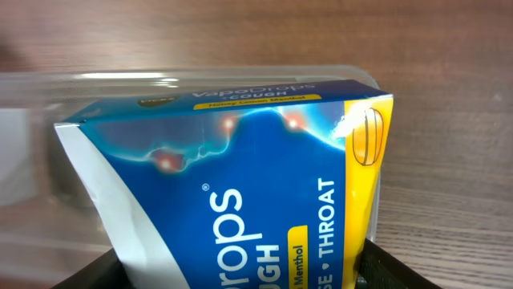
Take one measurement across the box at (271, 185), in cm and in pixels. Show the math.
Physical size ≈ 7.3 cm
Opposite edges: (89, 193), (376, 182)
Size in the image = √((376 − 89)² + (193 − 182)²) = 287 px
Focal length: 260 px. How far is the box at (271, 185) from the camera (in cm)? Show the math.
Depth = focal length × physical size / size in the image = 260 × 7.3 / 287 = 6.6 cm
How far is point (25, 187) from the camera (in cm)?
28.2
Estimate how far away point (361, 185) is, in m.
0.07
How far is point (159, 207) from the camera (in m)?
0.06
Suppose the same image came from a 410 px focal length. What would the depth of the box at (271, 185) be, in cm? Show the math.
Depth = focal length × physical size / size in the image = 410 × 7.3 / 287 = 10.4 cm
